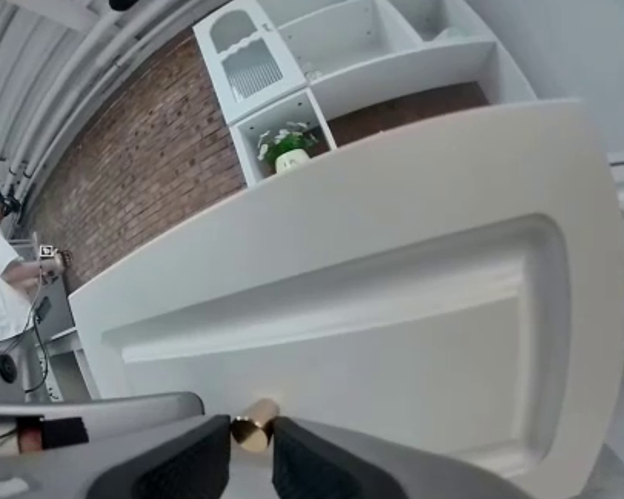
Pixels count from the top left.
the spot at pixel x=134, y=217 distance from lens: 48.6 in.
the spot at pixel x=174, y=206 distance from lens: 46.3 in.
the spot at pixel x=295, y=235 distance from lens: 4.0 in.
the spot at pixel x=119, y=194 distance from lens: 50.0 in.
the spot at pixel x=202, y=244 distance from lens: 4.0 in.
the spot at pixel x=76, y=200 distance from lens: 54.5 in.
